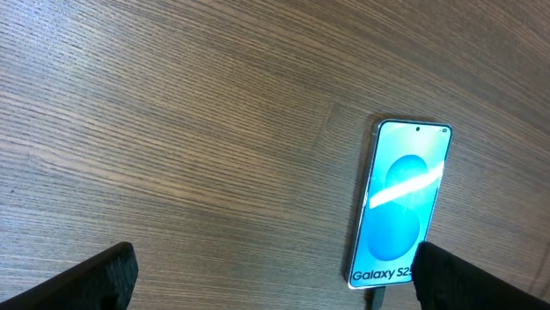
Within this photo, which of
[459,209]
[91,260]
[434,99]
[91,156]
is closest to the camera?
[91,260]

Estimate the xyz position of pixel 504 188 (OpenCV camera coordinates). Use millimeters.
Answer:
(225, 32, 275)

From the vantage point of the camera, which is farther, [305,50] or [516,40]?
[516,40]

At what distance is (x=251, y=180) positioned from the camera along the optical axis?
20.1 cm

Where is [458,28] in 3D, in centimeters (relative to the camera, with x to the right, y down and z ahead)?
(14.1, -9.7, 21.7)

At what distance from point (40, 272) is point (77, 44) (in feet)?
0.466

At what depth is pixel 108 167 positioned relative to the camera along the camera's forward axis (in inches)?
6.86

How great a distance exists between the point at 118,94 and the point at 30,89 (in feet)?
0.141

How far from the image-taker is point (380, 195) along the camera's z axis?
0.226 m

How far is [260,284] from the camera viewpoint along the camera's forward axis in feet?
0.738

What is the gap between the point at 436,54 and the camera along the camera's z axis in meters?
0.217

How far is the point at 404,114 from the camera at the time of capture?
0.222m

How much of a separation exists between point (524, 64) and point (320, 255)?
0.789 feet

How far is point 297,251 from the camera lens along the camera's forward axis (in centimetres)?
22.7

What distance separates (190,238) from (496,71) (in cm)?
28.0

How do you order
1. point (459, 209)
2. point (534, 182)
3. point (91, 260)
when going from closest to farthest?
point (91, 260) < point (459, 209) < point (534, 182)

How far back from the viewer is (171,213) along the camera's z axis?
192 millimetres

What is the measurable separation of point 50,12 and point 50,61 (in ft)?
0.080

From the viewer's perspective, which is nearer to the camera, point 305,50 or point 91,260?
point 91,260

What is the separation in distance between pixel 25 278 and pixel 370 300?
0.265m

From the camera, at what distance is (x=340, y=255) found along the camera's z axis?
0.239 metres

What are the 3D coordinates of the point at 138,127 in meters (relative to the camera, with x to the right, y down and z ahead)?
(-0.083, -0.017, 0.174)

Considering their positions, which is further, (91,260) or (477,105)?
(477,105)
